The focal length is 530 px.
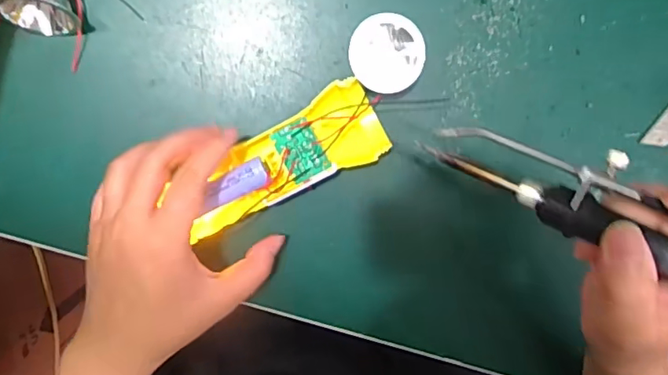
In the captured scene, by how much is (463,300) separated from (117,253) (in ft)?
0.744

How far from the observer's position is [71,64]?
0.335 meters

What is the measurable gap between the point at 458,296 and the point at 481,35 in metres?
0.177

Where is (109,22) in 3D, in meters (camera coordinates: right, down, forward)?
(-0.143, -0.105, 0.336)

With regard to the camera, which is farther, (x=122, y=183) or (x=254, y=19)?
(x=254, y=19)

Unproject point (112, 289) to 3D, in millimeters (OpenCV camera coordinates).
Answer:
(-122, 56, 290)

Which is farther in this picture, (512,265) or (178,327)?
(512,265)

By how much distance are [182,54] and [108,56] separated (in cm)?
4.7

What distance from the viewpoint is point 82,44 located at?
1.091ft

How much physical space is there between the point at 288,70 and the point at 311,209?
9.3 centimetres

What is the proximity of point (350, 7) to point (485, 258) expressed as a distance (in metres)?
0.192

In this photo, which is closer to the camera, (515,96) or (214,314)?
(214,314)

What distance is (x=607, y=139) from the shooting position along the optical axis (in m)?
0.355

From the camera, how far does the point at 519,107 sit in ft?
1.154

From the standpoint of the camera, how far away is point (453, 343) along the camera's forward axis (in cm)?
36.6

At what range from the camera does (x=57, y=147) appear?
1.144ft

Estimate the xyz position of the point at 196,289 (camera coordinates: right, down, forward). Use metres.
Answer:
(-0.078, 0.058, 0.300)

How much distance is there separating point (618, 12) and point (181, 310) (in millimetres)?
332

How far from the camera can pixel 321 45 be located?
1.124 ft

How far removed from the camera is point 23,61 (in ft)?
1.085

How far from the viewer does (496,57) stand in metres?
0.347
